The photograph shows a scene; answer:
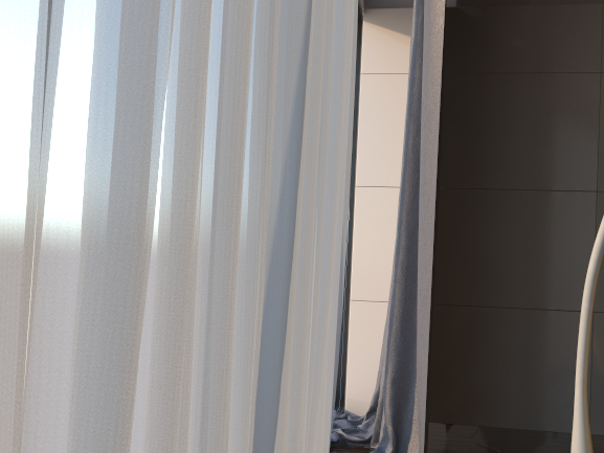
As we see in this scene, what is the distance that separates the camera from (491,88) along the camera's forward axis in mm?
5385

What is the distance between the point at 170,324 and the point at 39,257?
35 centimetres

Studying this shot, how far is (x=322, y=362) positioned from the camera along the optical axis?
3.02 m

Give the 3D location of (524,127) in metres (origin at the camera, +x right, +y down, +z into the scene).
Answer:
(1.31, -0.59, 5.30)

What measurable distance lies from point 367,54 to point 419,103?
1.90 metres

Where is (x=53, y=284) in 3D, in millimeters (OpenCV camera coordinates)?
(-212, 50, 842)

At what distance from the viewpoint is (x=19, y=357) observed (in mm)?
731

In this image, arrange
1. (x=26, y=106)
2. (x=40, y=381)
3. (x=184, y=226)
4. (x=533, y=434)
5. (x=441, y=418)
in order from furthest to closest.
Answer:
1. (x=441, y=418)
2. (x=533, y=434)
3. (x=184, y=226)
4. (x=40, y=381)
5. (x=26, y=106)

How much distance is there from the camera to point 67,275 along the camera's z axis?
848 mm

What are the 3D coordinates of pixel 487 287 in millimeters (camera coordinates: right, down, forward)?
(1082, 357, 5320)

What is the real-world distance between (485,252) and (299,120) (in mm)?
3542

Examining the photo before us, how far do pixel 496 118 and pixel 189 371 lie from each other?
174 inches

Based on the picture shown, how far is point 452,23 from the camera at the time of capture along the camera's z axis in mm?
5499

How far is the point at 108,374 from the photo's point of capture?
2.81 ft

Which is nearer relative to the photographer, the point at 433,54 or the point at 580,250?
the point at 433,54

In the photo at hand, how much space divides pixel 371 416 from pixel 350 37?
2.24m

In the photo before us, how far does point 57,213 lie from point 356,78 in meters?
5.07

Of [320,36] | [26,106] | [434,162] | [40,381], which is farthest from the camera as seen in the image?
[434,162]

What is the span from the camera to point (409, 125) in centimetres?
387

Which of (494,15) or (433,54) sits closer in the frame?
(433,54)

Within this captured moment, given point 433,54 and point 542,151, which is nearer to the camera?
point 433,54

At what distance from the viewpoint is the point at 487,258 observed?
5.33 meters

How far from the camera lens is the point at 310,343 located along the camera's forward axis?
270cm
